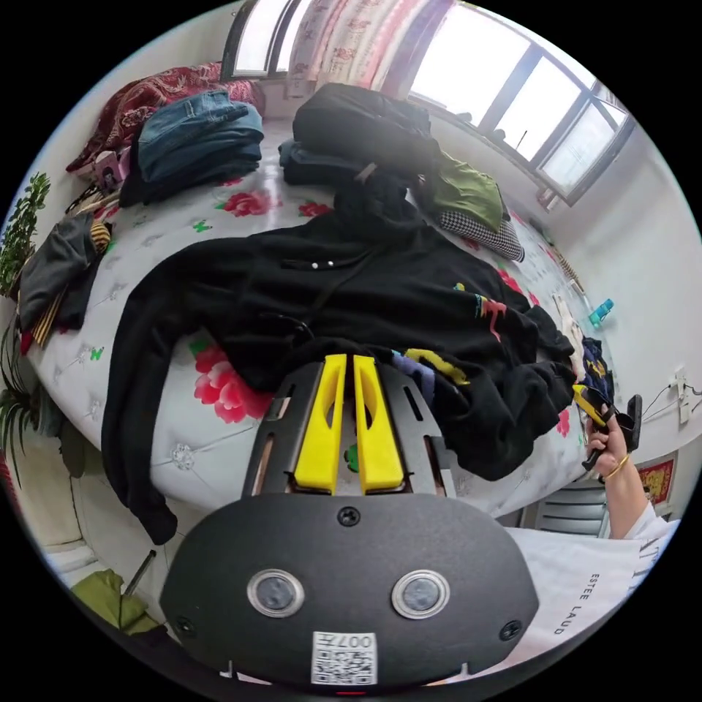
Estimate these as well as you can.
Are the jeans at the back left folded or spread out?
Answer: The jeans are folded in a stack.
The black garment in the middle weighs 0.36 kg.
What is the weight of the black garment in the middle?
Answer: 0.36 kg
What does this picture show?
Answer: A fisheye view over a gripper with yellow fingers shows dark clothing spread on a floral-patterned surface, with piles of clothes behind it and windows beyond.
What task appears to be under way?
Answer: Someone seems to be folding laundry with hand-held grippers.
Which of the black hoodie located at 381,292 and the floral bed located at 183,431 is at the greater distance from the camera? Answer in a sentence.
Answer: In this photo, of the black hoodie located at 381,292 and the floral bed located at 183,431, the more distant one is the black hoodie.
